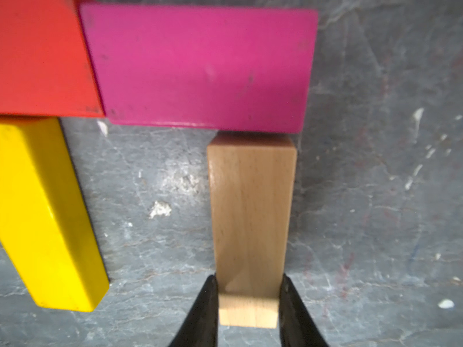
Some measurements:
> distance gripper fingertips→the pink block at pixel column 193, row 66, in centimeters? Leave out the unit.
9.0
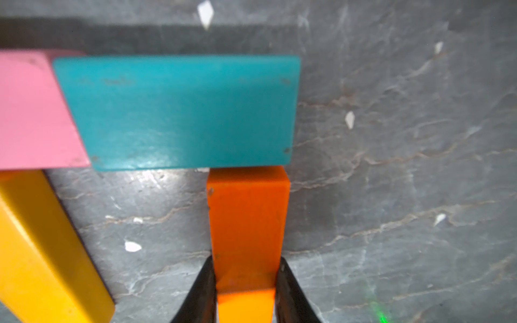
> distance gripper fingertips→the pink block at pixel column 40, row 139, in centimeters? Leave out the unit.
9.3
